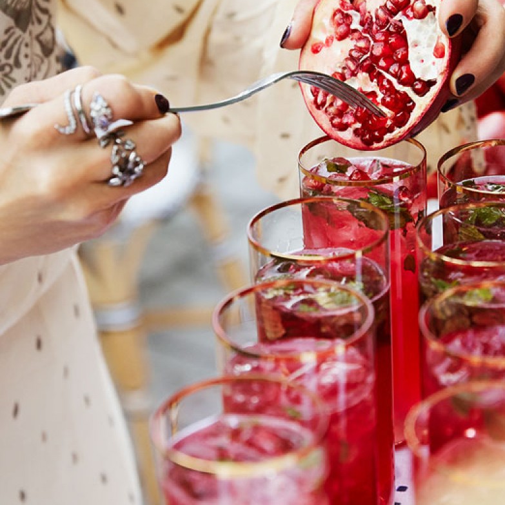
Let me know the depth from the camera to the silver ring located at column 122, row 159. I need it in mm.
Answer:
I'd say 623 mm.
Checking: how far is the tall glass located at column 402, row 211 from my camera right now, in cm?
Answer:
Maybe 63.9 cm.
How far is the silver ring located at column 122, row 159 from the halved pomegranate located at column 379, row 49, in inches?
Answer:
roughly 6.2 in
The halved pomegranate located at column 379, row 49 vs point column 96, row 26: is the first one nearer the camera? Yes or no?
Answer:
Yes
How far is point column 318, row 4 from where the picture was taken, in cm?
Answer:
It's roughly 72.2 cm from the lens.
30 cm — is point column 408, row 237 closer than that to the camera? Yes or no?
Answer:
No
